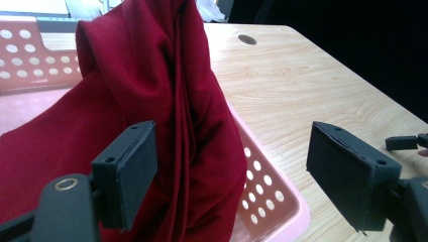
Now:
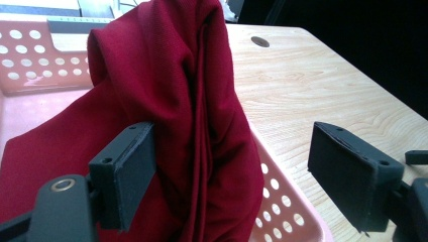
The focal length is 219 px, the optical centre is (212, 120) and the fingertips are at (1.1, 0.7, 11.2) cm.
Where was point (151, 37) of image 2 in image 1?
[132, 25]
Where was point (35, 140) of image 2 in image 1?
[28, 133]
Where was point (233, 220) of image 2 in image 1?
[216, 197]
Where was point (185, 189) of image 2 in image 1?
[168, 165]
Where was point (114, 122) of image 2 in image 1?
[105, 110]
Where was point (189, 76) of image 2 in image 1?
[169, 59]
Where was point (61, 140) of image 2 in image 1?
[53, 131]
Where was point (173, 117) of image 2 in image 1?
[153, 95]
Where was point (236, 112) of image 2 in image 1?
[214, 93]
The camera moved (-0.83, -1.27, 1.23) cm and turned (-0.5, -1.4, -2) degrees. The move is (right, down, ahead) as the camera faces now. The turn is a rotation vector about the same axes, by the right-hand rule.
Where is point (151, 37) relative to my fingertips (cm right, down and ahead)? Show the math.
In image 1: (132, 25)
Lens distortion: small
With the camera's turn undone = (132, 25) rotated by (0.5, 1.4, 2) degrees = (141, 21)
Disparity in y = 21 - 37 = -16 px
Pixels from centre = 21 - 120 = -99 px
Depth = (focal length · move down - pixels from centre · move ahead) / disparity = (219 · (-1.27) - (-99) · 1.23) / (-16) = (-278.13 - (-121.77)) / (-16) = -156.36 / (-16) = 9.8 cm
Right of the camera = (x - centre x) · depth / focal length = (151 - 212) · 9.8 / 219 = -2.7 cm
Down from the camera = (y - centre y) · depth / focal length = (37 - 120) · 9.8 / 219 = -3.7 cm
Offset = (right, down, depth) - fingertips = (-2.7, -3.7, 9.8) - (1.1, 0.7, 11.2) = (-3.8, -4.4, -1.4) cm
Between the fingers? no
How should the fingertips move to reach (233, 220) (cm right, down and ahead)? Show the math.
In image 1: (216, 197)
Lens distortion: small
With the camera's turn undone = (216, 197) rotated by (0.5, 1.4, 2) degrees = (219, 195)
Disparity in y = 195 - 220 = -25 px
Pixels from centre = 195 - 120 = 75 px
Depth = (focal length · move down - pixels from centre · move ahead) / disparity = (219 · (-1.27) - 75 · 1.23) / (-25) = (-278.13 - 92.25) / (-25) = -370.38 / (-25) = 14.8 cm
Right of the camera = (x - centre x) · depth / focal length = (233 - 212) · 14.8 / 219 = 1.4 cm
Down from the camera = (y - centre y) · depth / focal length = (220 - 120) · 14.8 / 219 = 6.8 cm
Offset = (right, down, depth) - fingertips = (1.4, 6.8, 14.8) - (1.1, 0.7, 11.2) = (0.3, 6.1, 3.6) cm
Between the fingers? no
